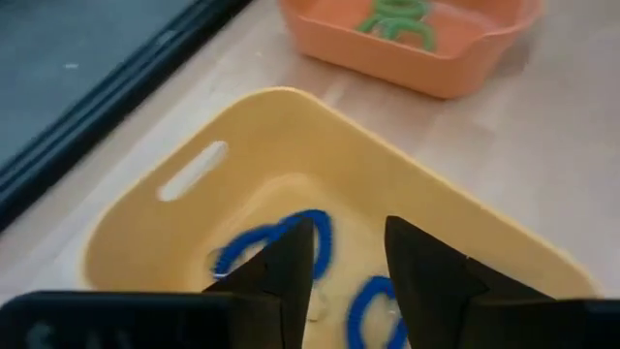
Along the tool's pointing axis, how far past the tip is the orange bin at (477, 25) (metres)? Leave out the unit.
0.24
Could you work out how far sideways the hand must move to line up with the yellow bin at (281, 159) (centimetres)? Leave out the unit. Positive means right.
-3
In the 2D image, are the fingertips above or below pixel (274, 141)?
below
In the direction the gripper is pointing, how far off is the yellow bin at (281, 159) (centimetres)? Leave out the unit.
12
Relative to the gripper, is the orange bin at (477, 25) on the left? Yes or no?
no
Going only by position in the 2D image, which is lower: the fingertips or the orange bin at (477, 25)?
the fingertips
